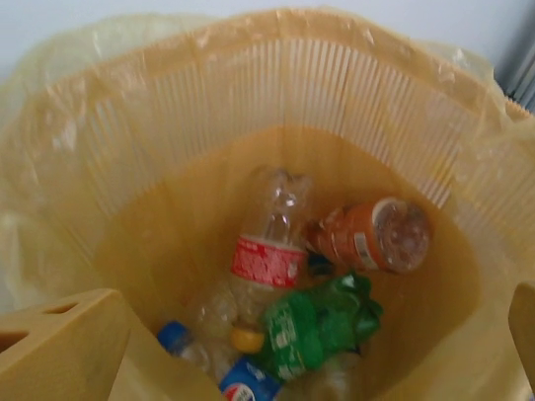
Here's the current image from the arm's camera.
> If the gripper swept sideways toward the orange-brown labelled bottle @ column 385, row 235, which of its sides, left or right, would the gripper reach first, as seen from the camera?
left
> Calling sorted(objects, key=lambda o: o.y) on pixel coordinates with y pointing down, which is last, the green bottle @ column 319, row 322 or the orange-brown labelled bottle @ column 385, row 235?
the green bottle
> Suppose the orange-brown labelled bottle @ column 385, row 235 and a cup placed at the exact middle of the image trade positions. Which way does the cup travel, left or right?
right
